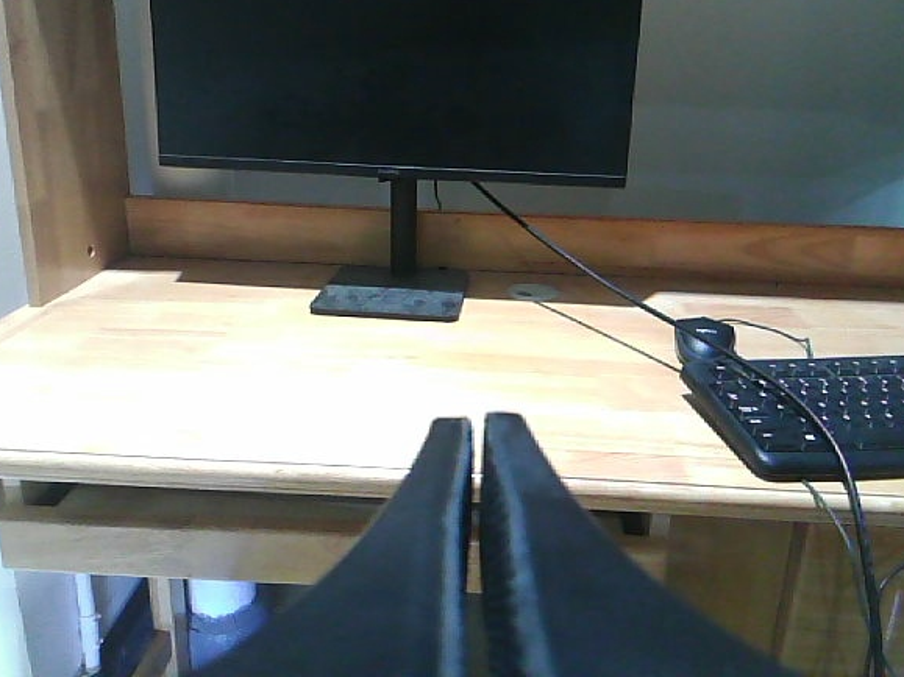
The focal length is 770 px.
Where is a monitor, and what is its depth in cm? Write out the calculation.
Pixel: (398, 46)
Edges: (158, 124), (631, 124)
Size in pixels = 631 − 158 = 473 px
Physical size ≈ 53.4 cm
Distance = focal length × physical size / size in pixels = 770 × 53.4 / 473 = 86.9 cm
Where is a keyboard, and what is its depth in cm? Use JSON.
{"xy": [851, 406], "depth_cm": 66.6}
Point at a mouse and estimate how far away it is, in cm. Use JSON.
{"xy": [709, 333], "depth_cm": 81.8}
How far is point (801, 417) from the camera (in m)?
0.65
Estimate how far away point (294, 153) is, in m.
0.89
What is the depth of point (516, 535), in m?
0.08
